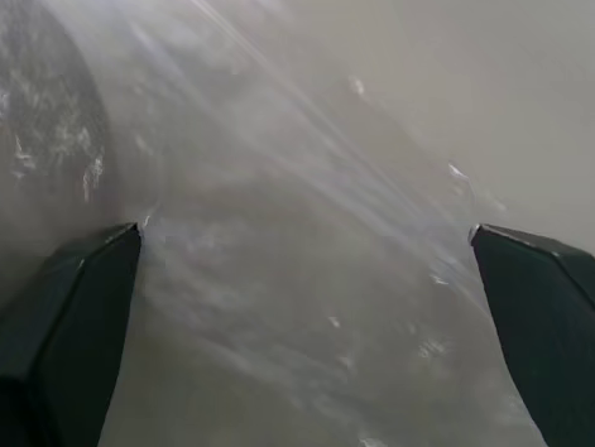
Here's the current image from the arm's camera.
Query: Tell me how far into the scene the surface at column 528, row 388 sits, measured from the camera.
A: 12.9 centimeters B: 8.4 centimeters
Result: B
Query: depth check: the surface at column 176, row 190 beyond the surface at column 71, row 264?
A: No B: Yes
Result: B
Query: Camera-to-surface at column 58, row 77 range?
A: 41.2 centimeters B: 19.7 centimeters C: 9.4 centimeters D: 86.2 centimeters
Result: C
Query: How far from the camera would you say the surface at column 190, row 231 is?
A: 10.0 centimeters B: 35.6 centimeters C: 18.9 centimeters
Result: A
